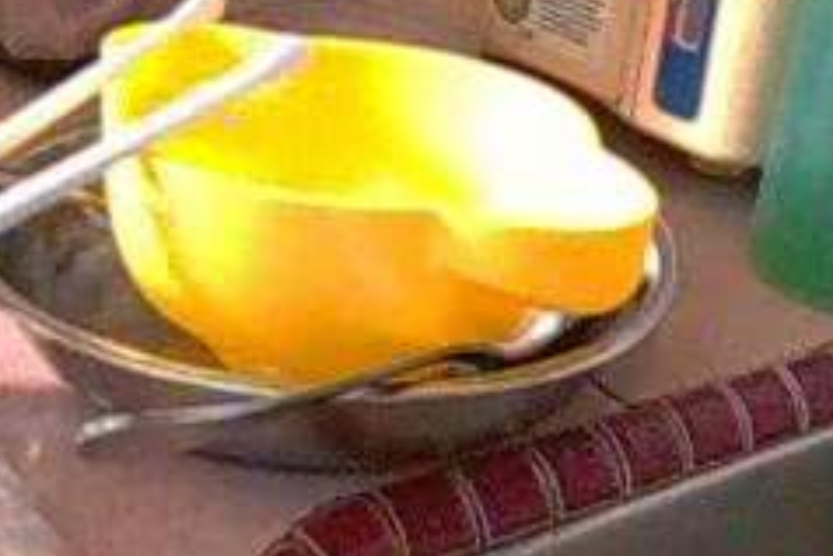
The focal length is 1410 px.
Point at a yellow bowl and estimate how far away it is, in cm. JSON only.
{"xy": [386, 229], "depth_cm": 26.3}
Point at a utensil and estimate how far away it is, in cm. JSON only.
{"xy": [176, 428], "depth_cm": 28.0}
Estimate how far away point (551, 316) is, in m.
0.281
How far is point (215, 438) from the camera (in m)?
0.279
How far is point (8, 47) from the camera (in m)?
0.468
